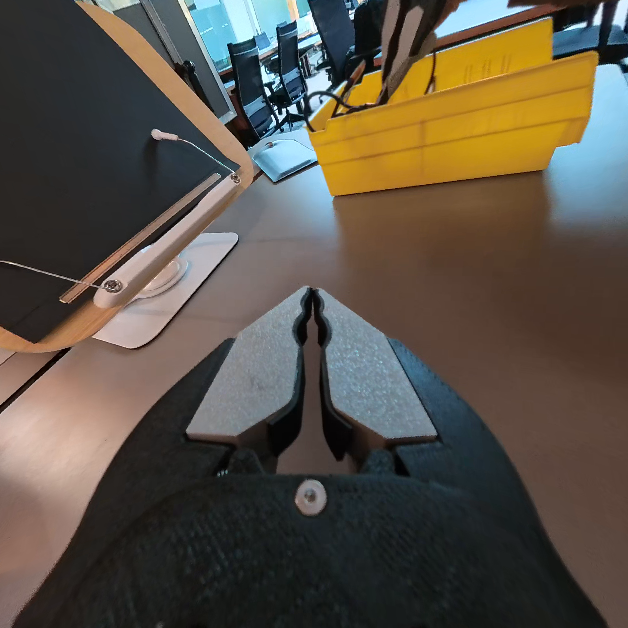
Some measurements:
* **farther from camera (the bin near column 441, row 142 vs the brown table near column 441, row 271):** bin
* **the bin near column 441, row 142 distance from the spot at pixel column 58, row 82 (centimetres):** 39.4
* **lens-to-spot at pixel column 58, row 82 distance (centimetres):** 24.8
